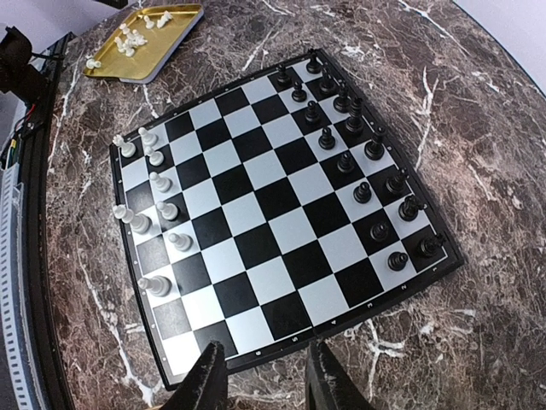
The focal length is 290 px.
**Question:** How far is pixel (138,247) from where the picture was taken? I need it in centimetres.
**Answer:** approx. 26.3 cm

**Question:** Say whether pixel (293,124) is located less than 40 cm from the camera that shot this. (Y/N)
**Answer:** Y

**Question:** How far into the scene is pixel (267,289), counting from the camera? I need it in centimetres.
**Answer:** approx. 23.1 cm

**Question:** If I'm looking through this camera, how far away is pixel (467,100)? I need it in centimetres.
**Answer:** approx. 27.5 cm

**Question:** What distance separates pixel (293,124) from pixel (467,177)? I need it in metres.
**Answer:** approx. 0.186 m

